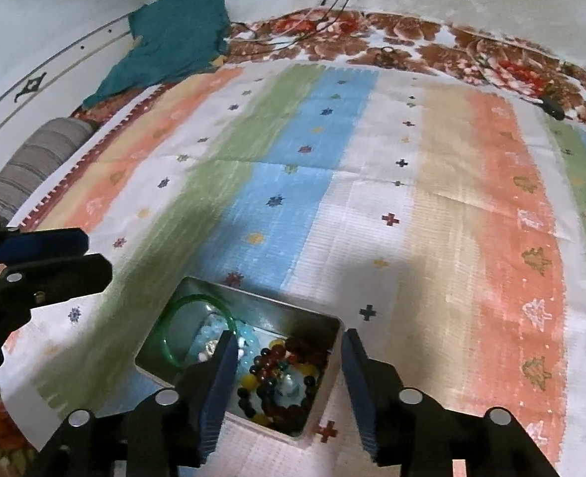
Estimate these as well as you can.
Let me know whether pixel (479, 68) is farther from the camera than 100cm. nope
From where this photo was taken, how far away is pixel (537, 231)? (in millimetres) 298mm
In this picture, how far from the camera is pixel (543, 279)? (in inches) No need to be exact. 10in
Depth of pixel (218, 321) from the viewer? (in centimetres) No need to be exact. 28cm
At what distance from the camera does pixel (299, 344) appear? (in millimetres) 257mm
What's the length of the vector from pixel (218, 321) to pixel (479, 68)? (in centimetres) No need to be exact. 81cm
